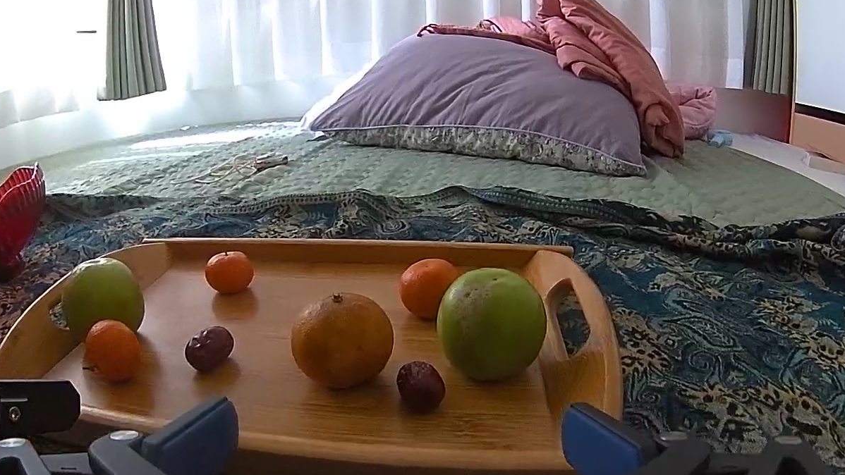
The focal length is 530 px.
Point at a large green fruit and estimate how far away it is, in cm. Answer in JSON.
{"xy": [491, 324], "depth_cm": 25.4}
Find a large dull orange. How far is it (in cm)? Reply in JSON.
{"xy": [343, 337], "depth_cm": 25.2}
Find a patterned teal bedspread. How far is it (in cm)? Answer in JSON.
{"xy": [750, 333], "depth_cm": 31.2}
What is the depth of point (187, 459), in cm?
9.5
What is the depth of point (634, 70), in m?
0.929
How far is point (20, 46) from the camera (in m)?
1.175
